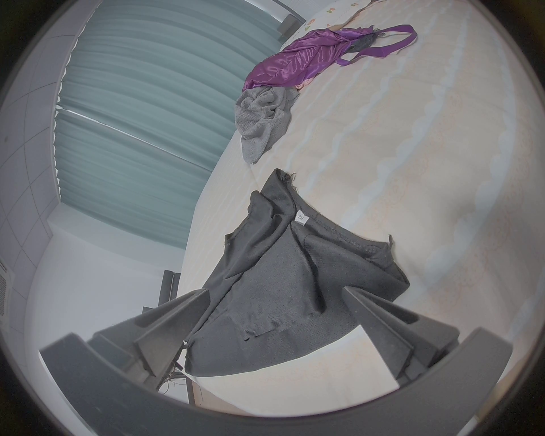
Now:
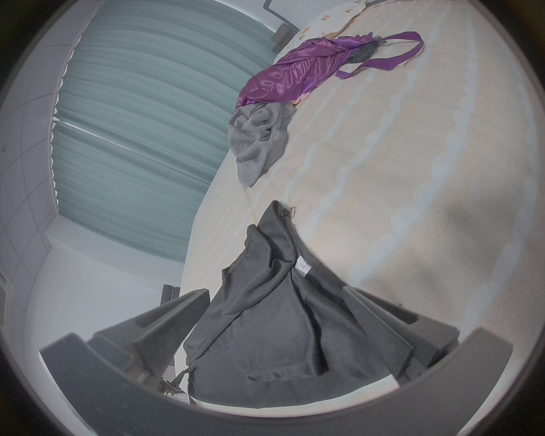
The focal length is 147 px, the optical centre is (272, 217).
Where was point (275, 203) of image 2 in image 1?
[277, 170]
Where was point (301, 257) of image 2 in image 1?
[299, 211]
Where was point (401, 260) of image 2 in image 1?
[387, 198]
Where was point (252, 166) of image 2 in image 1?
[257, 143]
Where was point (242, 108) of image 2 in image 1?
[248, 90]
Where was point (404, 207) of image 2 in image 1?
[388, 158]
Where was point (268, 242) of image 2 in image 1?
[270, 203]
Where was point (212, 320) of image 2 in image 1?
[212, 289]
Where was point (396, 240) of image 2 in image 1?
[382, 183]
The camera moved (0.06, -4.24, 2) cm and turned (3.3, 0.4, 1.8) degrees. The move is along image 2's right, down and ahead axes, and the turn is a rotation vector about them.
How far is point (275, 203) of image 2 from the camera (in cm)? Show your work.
In image 1: (277, 170)
Lens distortion: small
With the camera's turn undone = (277, 170) rotated by (-3.3, -0.4, -1.8) degrees = (275, 179)
Disparity in y = 179 − 203 = -24 px
Pixels from centre = 179 − 217 = -38 px
Depth = (focal length × move down − pixels from centre × move ahead) / disparity = (147 × (-4.24) − (-38) × 2) / (-24) = (-623.28 − (-76)) / (-24) = -547.28 / (-24) = 22.8 cm
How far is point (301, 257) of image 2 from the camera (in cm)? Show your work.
In image 1: (299, 211)
Lens distortion: small
With the camera's turn undone = (299, 211) rotated by (-3.3, -0.4, -1.8) degrees = (298, 219)
Disparity in y = 219 − 257 = -38 px
Pixels from centre = 219 − 217 = 2 px
Depth = (focal length × move down − pixels from centre × move ahead) / disparity = (147 × (-4.24) − 2 × 2) / (-38) = (-623.28 − 4) / (-38) = -627.28 / (-38) = 16.5 cm
